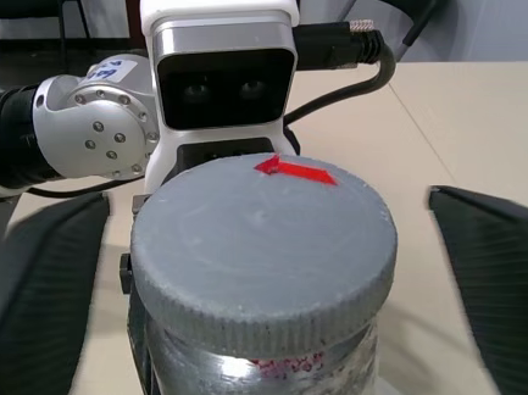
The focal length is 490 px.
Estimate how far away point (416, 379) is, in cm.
29.6
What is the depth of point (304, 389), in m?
0.080
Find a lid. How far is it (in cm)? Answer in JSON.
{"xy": [257, 263], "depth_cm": 7.6}
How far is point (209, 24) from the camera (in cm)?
14.3
